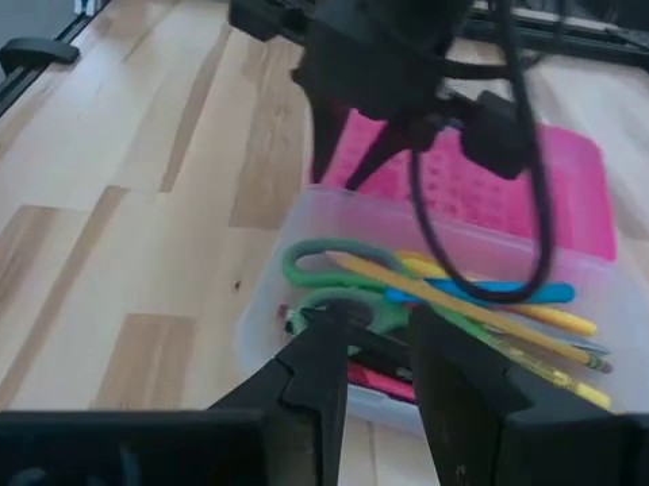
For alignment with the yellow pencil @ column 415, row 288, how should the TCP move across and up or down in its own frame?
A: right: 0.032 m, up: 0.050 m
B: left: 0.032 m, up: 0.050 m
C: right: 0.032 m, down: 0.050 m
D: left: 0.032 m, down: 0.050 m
C

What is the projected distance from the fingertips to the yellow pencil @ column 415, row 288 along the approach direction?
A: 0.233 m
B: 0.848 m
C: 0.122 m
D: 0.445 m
C

